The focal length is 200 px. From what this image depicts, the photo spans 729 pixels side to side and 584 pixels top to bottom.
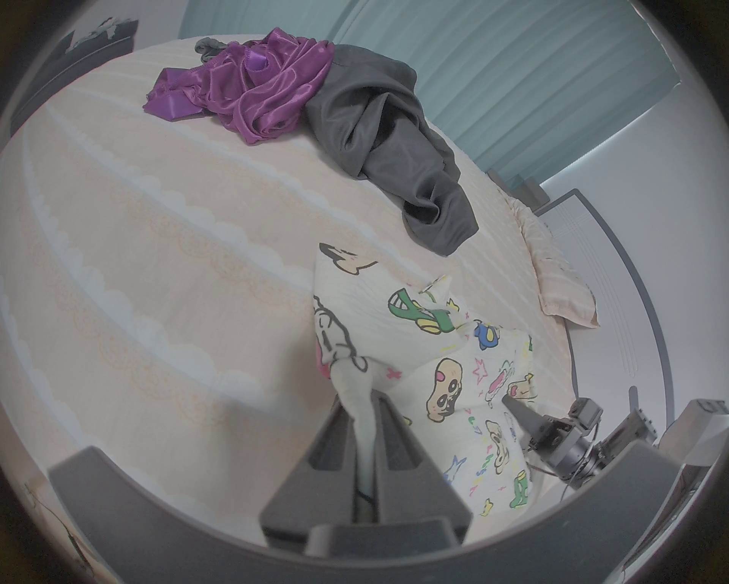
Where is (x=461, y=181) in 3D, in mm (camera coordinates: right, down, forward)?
(272, -311, 472)

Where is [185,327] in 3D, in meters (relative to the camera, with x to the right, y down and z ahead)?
(-0.095, 0.019, 0.082)

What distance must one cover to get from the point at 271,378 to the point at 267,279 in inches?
2.36

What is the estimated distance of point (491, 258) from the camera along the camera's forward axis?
34.4cm

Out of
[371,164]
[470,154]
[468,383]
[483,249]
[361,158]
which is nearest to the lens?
[468,383]

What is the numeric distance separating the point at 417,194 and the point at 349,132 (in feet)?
0.325

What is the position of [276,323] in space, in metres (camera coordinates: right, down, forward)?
(-0.052, 0.019, 0.110)

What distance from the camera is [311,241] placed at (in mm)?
145

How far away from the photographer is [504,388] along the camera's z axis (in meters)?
0.186

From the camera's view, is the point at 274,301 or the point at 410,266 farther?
the point at 410,266

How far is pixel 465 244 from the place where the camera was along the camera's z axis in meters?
0.296

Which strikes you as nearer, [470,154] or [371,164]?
[371,164]

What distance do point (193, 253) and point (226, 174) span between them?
7.9 cm

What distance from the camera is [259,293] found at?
111mm

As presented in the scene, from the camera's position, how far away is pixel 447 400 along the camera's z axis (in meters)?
0.130

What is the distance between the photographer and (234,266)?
4.25 inches

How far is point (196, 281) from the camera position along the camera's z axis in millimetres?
93

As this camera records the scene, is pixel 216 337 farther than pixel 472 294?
No

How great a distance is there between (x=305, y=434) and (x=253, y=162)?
21.4cm

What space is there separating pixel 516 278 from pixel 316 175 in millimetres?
481

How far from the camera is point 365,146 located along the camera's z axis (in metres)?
0.173

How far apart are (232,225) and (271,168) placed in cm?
7.6

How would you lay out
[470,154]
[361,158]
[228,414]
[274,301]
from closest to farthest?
[228,414] < [274,301] < [361,158] < [470,154]
